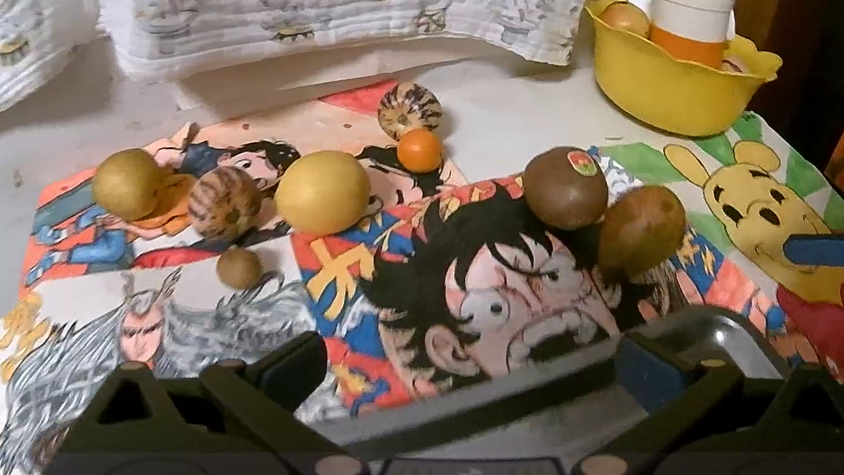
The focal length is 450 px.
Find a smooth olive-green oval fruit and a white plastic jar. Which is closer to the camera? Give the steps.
Smooth olive-green oval fruit: at (563, 181), depth ≈ 29.4 cm
White plastic jar: at (688, 13), depth ≈ 35.1 cm
Depths: 29.4 < 35.1
Answer: smooth olive-green oval fruit
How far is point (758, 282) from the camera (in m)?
0.29
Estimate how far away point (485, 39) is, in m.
0.40
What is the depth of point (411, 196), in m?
0.33
